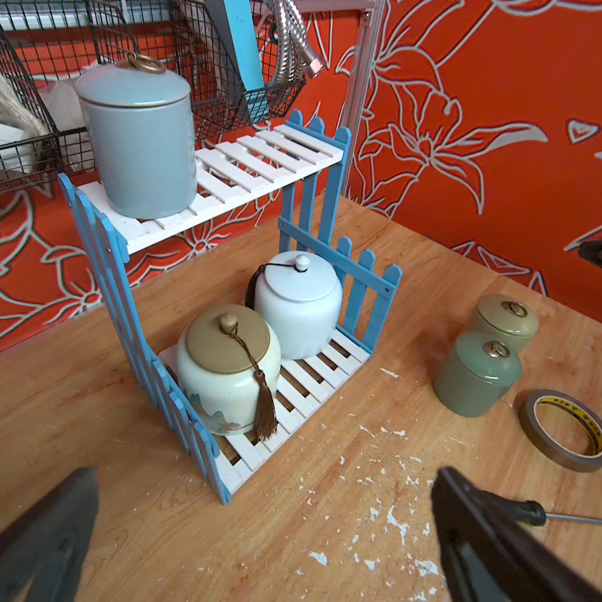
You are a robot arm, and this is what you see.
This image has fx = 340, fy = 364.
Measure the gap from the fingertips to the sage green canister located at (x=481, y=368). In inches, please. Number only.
16.8
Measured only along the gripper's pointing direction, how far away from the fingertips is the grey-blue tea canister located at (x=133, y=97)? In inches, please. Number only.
7.3
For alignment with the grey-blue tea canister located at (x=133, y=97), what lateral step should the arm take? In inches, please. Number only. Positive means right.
-3.3
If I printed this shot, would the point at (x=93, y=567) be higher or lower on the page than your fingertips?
lower
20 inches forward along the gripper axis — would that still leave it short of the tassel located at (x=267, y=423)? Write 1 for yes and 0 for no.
0
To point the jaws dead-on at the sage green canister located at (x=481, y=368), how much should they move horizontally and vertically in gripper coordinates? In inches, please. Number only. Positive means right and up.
(+10.8, -7.2)
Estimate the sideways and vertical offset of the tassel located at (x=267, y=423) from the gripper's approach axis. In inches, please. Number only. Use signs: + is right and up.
(+0.3, -8.6)
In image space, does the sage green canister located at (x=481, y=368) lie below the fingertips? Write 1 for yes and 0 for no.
0
